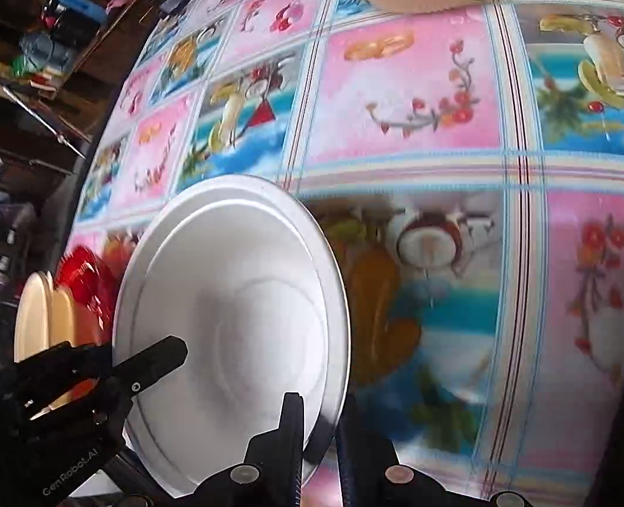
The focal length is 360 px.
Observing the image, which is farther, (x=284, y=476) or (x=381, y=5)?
(x=381, y=5)

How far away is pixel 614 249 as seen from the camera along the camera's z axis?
4.71 inches

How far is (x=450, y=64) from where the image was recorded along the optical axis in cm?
19.2

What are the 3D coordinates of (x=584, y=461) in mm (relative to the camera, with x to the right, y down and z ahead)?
(116, 82, 101)

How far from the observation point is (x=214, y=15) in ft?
1.359

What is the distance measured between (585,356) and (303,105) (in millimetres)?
234

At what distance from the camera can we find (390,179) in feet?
0.635

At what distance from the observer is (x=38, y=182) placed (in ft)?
10.480

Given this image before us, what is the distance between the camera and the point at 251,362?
0.178 metres

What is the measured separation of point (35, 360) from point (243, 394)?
0.462 feet

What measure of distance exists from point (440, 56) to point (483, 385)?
0.194 m

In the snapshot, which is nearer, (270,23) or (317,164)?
(317,164)

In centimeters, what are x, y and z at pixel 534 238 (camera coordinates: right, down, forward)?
(10.1, -1.0, 14.3)

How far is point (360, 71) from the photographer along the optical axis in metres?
0.230

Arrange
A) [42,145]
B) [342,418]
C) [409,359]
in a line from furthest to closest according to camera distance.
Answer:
[42,145] > [409,359] > [342,418]

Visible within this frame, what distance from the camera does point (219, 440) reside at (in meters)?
0.164

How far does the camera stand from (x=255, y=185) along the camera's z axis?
0.144 meters

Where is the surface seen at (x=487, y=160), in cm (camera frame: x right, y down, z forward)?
(8.8, -5.0, 16.6)

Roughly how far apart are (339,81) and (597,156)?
0.174 m

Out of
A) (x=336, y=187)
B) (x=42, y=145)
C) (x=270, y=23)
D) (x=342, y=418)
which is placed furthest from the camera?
(x=42, y=145)

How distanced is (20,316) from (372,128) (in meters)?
0.405

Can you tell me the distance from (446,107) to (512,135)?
0.043 metres

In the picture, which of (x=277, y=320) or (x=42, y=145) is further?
(x=42, y=145)
